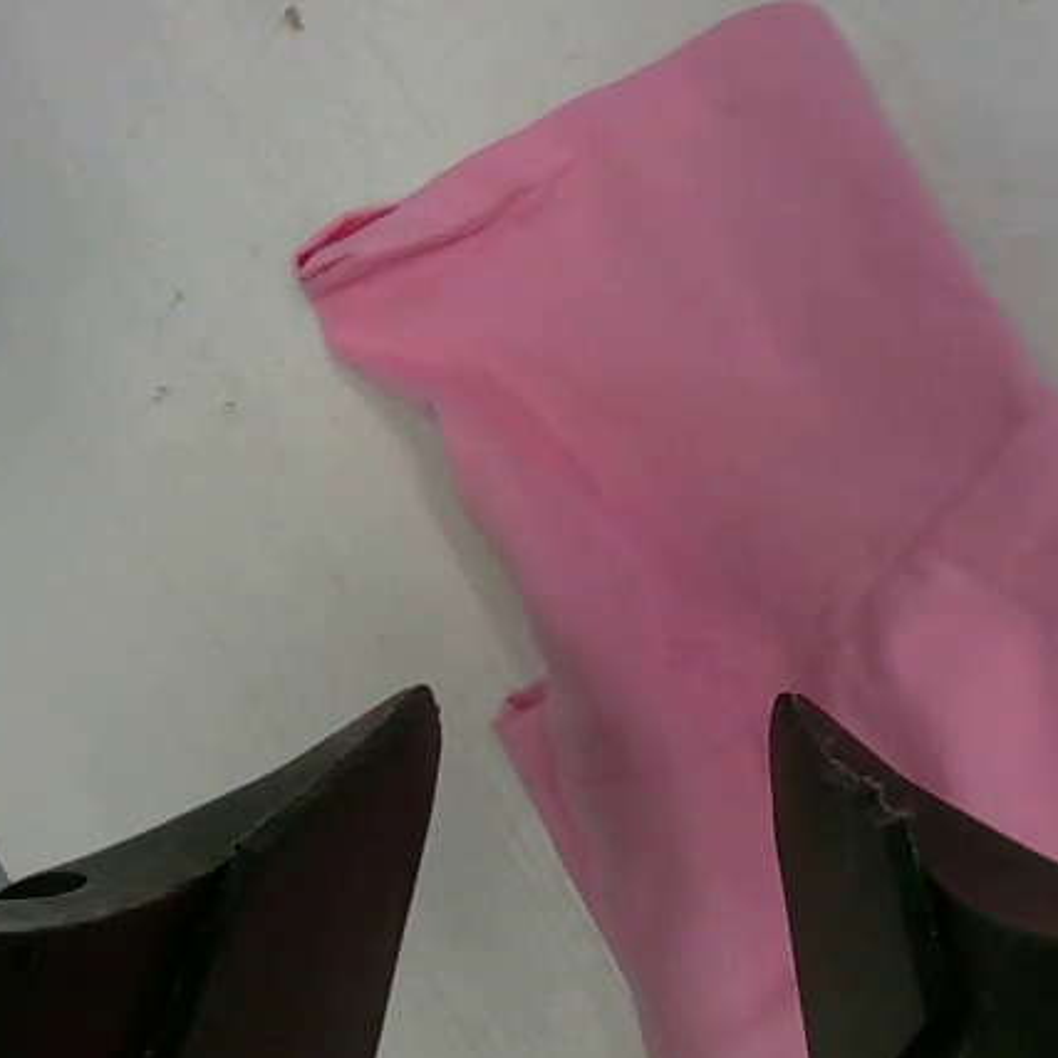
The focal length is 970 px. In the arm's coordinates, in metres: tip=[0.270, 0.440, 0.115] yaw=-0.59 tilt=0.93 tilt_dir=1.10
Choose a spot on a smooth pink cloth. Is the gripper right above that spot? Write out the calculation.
Smooth pink cloth: pixel (766, 457)
Going straight down, the gripper lands at: (666, 692)
Offset right in the picture: about 0.022 m
Offset up in the picture: about 0.057 m
Picture right, in the arm's axes = (cos(yaw), sin(yaw)) = (cos(-0.59), sin(-0.59)) = (0.831, -0.556)
Picture up, in the arm's axes = (-sin(yaw), cos(yaw)) = (0.556, 0.831)
Move = offset right * picture right + offset up * picture up = 0.022 * (0.831, -0.556) + 0.057 * (0.556, 0.831) = (0.050, 0.035) m
Goal = tip + move = (0.270, 0.440) + (0.050, 0.035) = (0.320, 0.475) m
Length of the move = sqrt(0.050^2 + 0.035^2) = 0.061 m
Lined up (within 0.02 m)? 0.061 >= 0.02, so no
